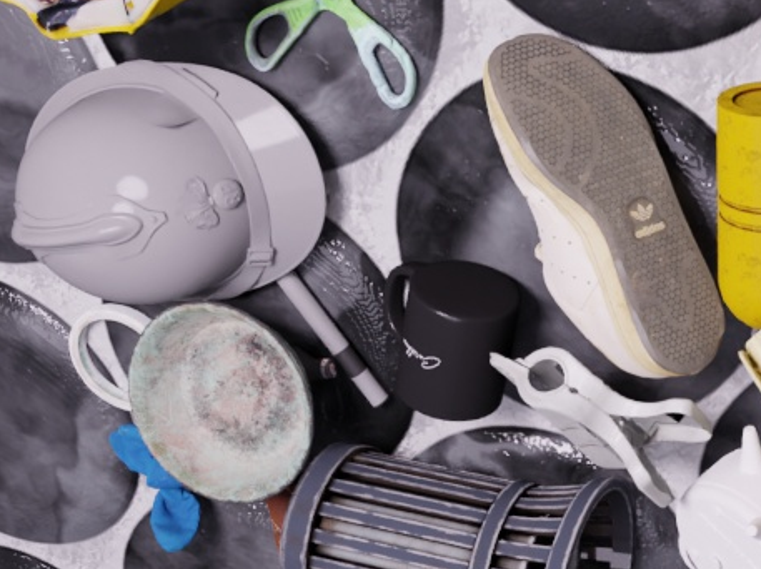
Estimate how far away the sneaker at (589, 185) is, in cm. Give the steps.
Edge pixels: (526, 35), (672, 379)
True size across the view ≈ 24.5 cm
Size in the image = √((672 - 526)² + (379 - 35)²) = 374 px
Focal length ≈ 1530 px
Depth = focal length · true size / size in the image = 1530 · 24.5 / 374 = 100.2 cm
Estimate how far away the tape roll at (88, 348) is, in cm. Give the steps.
Edge pixels: (123, 305), (103, 401)
True size across the view ≈ 7.9 cm
Size in the image = √((123 - 103)² + (401 - 305)²) = 98 px
Depth = focal length · true size / size in the image = 1530 · 7.9 / 98 = 123.3 cm
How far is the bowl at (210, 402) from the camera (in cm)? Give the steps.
Edge pixels: (220, 302), (222, 502)
True size across the view ≈ 15.0 cm
Size in the image = √((222 - 220)² + (502 - 302)²) = 200 px
Depth = focal length · true size / size in the image = 1530 · 15.0 / 200 = 114.8 cm
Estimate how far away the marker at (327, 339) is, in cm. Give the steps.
Edge pixels: (284, 275), (383, 404)
True size across the view ≈ 12.3 cm
Size in the image = √((383 - 284)² + (404 - 275)²) = 163 px
Depth = focal length · true size / size in the image = 1530 · 12.3 / 163 = 115.5 cm
